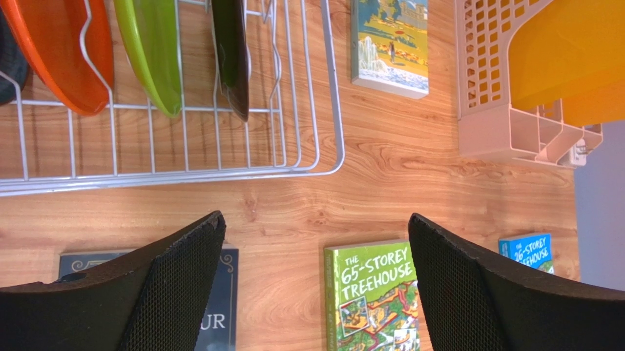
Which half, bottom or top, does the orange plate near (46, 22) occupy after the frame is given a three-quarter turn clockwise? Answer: bottom
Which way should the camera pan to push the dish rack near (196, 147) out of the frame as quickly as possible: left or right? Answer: right
